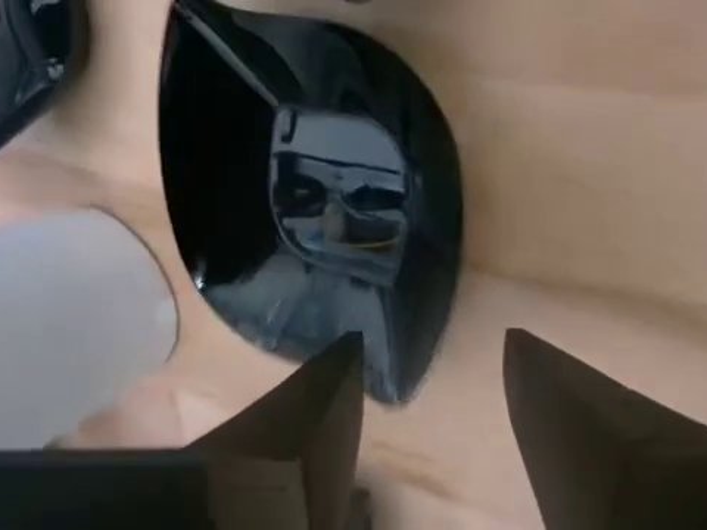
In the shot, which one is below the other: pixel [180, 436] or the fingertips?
pixel [180, 436]

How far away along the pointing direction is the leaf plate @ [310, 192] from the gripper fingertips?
about 22 millimetres

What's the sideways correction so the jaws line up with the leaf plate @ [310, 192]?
left 31 millimetres

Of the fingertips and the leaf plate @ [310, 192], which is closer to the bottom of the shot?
the fingertips

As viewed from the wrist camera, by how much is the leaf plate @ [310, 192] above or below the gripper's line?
up 32 millimetres

